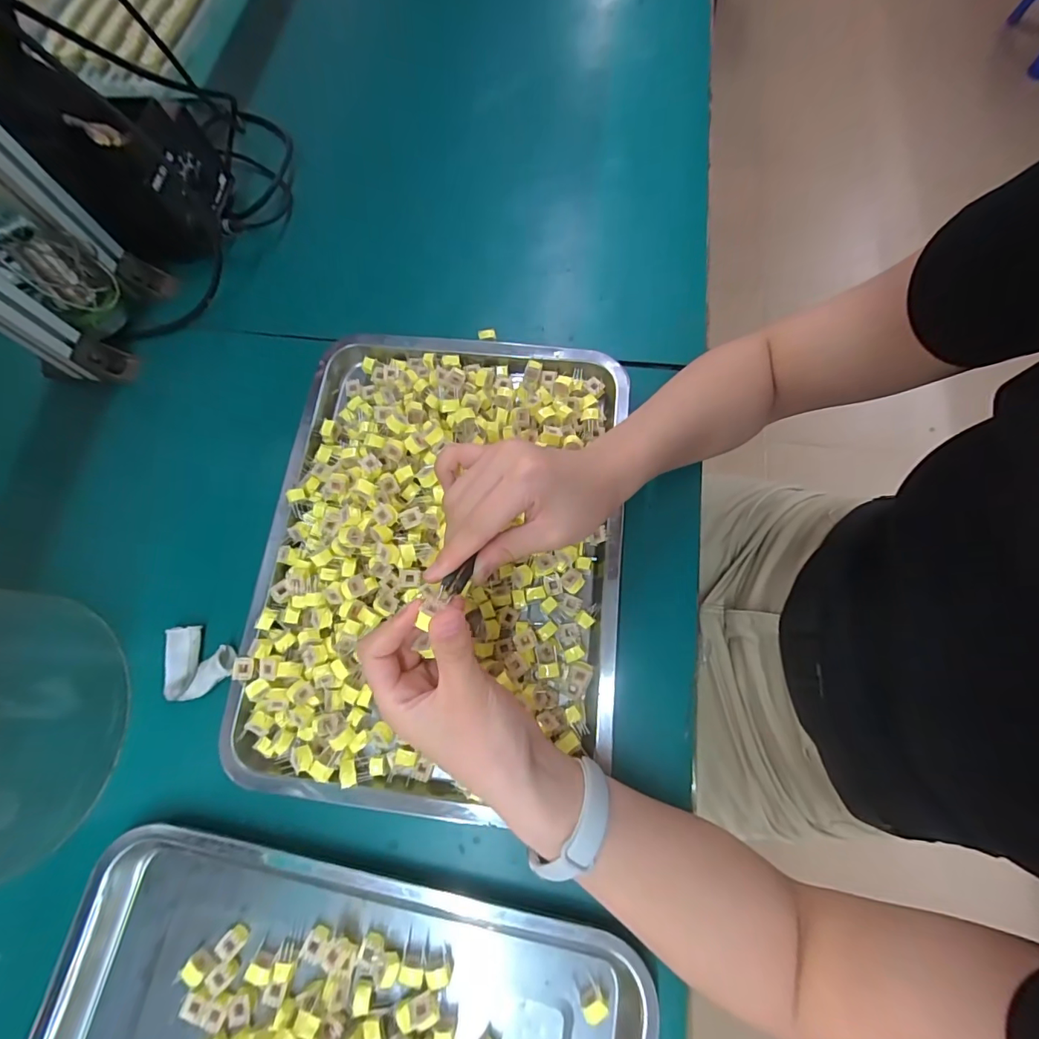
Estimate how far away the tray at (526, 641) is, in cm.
38.2
